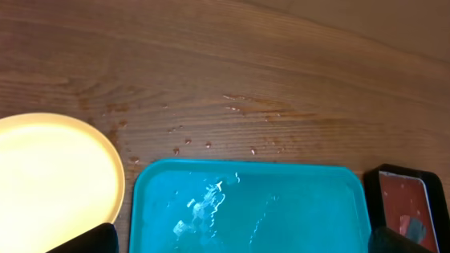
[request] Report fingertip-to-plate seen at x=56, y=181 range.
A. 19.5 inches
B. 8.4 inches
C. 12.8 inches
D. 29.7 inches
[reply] C
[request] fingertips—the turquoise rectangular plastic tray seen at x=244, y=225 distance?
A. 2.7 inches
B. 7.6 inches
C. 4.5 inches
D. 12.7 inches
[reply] D
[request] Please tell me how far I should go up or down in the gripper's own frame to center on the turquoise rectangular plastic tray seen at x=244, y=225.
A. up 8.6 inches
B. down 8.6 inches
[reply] B
